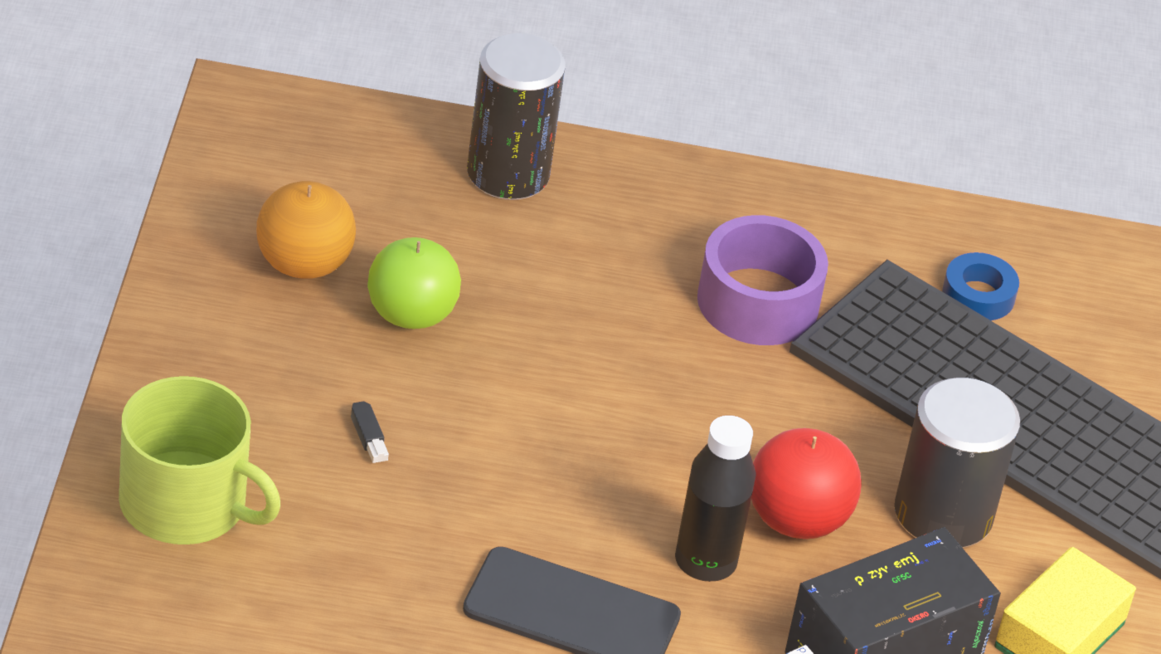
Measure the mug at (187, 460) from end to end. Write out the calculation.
Actual size ≈ 11.9 cm
Opposite edges: (164, 378), (210, 539)
Size in pixels = √((210 − 164)² + (539 − 378)²) = 167 px
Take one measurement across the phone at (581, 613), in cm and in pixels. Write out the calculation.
Actual size ≈ 14.5 cm
Opposite edges: (475, 578), (668, 643)
Size in pixels = √((668 − 475)² + (643 − 578)²) = 204 px
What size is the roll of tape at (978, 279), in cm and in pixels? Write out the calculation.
Actual size ≈ 5.9 cm
Opposite edges: (950, 262), (1014, 300)
Size in pixels = √((1014 − 950)² + (300 − 262)²) = 74 px
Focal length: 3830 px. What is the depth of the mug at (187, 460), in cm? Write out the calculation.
Distance = focal length × actual size ÷ size in pixels = 3830 × 11.9 ÷ 167 = 272.9 cm
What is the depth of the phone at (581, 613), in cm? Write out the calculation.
Distance = focal length × actual size ÷ size in pixels = 3830 × 14.5 ÷ 204 = 272.2 cm
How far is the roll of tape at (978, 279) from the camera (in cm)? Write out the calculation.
Distance = focal length × actual size ÷ size in pixels = 3830 × 5.9 ÷ 74 = 305.4 cm
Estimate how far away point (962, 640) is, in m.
2.683
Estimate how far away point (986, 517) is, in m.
2.781
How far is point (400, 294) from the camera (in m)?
2.855
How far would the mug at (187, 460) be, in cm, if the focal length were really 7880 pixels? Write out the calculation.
Distance = focal length × actual size ÷ size in pixels = 7880 × 11.9 ÷ 167 = 561.5 cm
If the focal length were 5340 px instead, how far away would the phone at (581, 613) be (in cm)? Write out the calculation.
Distance = focal length × actual size ÷ size in pixels = 5340 × 14.5 ÷ 204 = 379.6 cm
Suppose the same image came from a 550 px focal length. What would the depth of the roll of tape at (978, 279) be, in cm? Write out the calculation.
Distance = focal length × actual size ÷ size in pixels = 550 × 5.9 ÷ 74 = 43.9 cm
